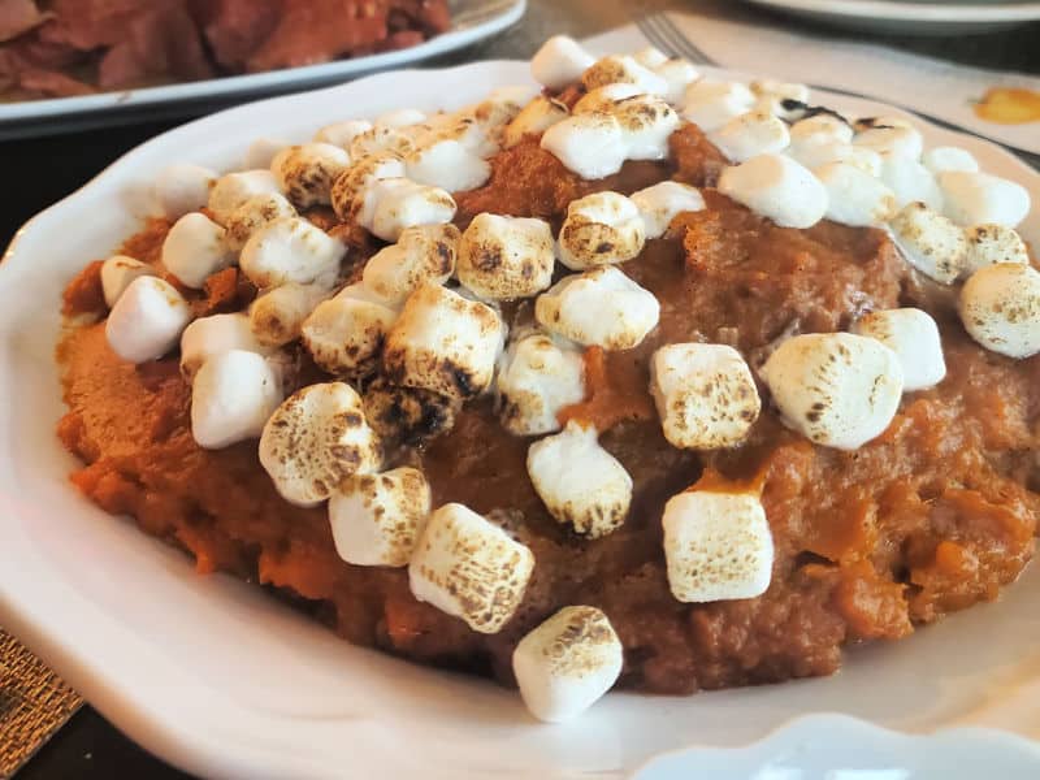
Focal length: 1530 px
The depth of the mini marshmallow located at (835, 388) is 16.2 cm.
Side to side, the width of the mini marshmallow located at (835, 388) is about 1.5 cm.
